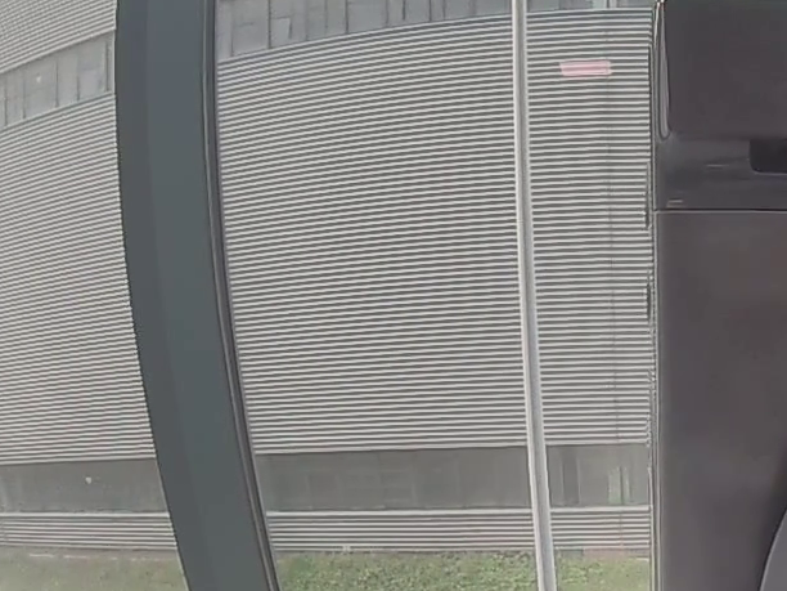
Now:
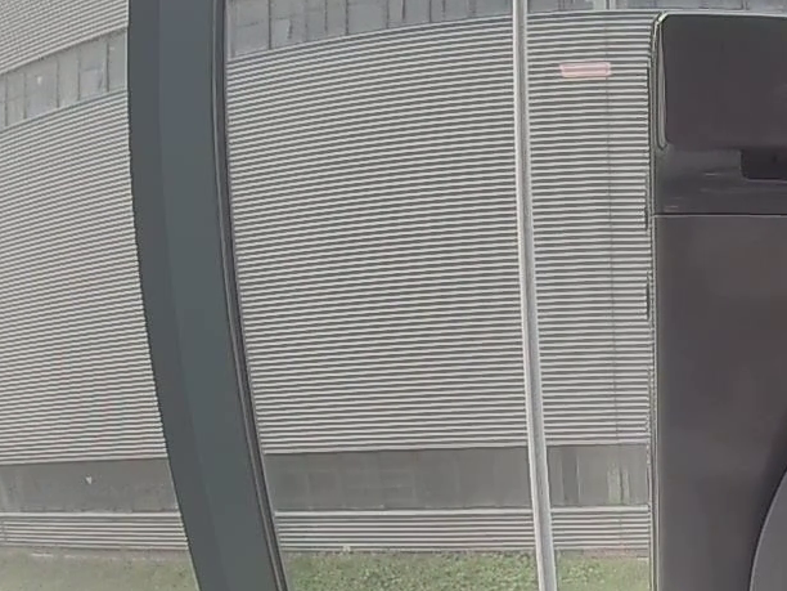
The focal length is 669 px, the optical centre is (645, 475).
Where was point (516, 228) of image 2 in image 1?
[513, 226]
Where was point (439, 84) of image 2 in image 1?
[436, 81]
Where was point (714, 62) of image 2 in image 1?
[722, 47]
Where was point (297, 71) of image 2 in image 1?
[294, 71]
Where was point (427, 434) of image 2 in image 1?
[424, 438]
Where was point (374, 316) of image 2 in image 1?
[371, 317]
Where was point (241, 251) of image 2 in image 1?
[233, 251]
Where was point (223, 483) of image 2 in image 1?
[213, 487]
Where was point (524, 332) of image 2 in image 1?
[522, 332]
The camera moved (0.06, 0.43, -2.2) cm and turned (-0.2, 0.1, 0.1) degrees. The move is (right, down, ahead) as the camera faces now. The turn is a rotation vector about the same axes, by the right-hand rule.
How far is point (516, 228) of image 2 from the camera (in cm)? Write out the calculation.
In image 1: (513, 226)
Lens distortion: too large to triangulate
Depth ~ 98.6 cm
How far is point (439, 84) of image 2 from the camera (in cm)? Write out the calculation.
In image 1: (436, 81)
Lens distortion: too large to triangulate
Depth ~ 91.2 cm
